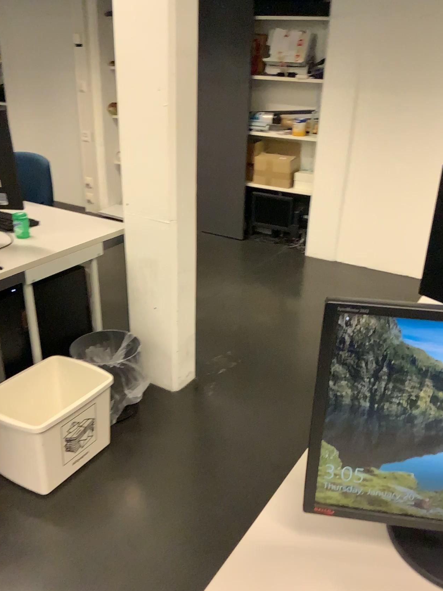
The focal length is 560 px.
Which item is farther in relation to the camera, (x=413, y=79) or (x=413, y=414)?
(x=413, y=79)

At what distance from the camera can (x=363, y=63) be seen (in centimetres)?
372

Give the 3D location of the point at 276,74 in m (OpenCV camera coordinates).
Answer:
(0.41, -1.65, 4.22)

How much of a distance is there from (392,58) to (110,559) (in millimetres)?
3327

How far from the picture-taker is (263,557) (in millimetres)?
901

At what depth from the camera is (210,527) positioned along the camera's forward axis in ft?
6.15

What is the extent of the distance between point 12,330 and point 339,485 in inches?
64.2

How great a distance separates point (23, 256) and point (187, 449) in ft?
3.22

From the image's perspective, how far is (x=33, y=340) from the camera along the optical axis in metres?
2.23

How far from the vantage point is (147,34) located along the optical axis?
2054mm

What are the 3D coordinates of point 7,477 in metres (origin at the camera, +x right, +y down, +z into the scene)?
(-0.77, 0.66, 2.03)

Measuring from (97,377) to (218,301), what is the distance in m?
1.37

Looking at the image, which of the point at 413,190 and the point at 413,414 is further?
the point at 413,190

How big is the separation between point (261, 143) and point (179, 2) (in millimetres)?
2499

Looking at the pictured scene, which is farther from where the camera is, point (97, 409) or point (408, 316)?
point (97, 409)

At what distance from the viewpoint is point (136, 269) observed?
239 centimetres

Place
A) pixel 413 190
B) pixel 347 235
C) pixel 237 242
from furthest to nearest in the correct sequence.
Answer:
pixel 237 242 > pixel 347 235 > pixel 413 190

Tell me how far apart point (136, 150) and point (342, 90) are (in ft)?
7.11

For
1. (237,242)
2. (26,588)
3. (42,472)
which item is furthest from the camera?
(237,242)

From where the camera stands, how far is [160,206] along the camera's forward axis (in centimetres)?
231

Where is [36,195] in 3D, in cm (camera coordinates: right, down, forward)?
(-98, -53, 299)

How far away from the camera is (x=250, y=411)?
2494mm

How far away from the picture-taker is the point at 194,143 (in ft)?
14.2
